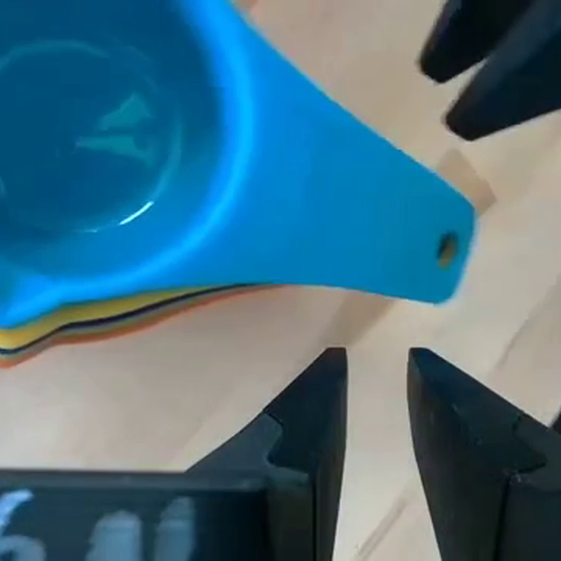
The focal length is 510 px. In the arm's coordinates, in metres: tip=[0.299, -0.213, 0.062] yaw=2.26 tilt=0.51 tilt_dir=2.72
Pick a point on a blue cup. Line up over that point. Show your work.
Blue cup: pixel (69, 155)
Spot straight below the gripper: (273, 317)
Offset right in the image ~ -0.058 m
Offset up in the image ~ 0.048 m
Image right, in the arm's axes = (cos(yaw), sin(yaw)) = (cos(2.26), sin(2.26)) = (-0.636, 0.772)
Image up, in the arm's axes = (-sin(yaw), cos(yaw)) = (-0.772, -0.636)
Move = offset right * image right + offset up * image up = -0.058 * (-0.636, 0.772) + 0.048 * (-0.772, -0.636) = (0.000, -0.075) m
New position = tip + move = (0.299, -0.213) + (0.000, -0.075) = (0.299, -0.288) m
Distance to move = sqrt(0.000**2 + (-0.075)**2) = 0.075 m
Lined up already (within 0.02 m)? 0.075 >= 0.02, so no
